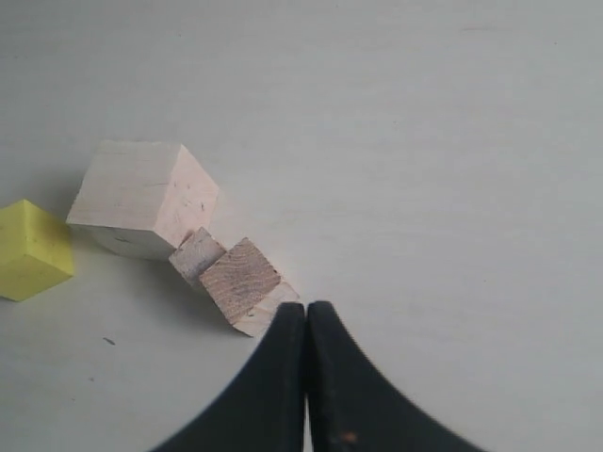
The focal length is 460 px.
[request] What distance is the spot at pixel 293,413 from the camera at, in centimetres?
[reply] 7
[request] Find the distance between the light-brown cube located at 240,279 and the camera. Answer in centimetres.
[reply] 34
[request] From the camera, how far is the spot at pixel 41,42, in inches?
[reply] 24
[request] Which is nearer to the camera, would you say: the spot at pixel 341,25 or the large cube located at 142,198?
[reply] large cube located at 142,198
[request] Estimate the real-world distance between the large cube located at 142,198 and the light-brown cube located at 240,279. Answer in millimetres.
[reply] 101
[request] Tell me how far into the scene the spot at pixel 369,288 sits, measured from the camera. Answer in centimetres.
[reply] 37
